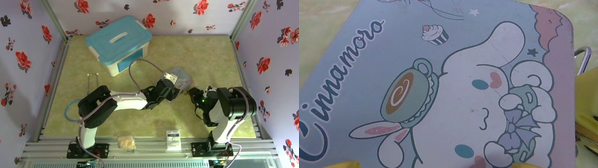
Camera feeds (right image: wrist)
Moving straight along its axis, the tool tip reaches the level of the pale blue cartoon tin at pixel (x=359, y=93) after 1.0in.
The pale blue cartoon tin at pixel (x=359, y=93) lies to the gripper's left.
